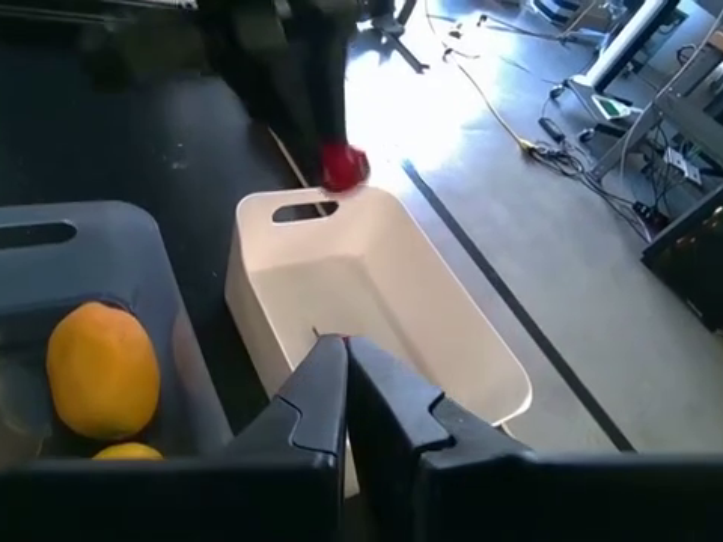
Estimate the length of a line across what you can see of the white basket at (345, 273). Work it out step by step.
Real size ≈ 17.3 cm
Edge pixels: (228, 279), (480, 311)
Apparent size = sqrt((480 - 228)^2 + (311 - 279)^2) = 254 px
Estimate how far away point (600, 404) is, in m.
1.61
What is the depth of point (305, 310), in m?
0.38
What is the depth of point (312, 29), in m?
0.24
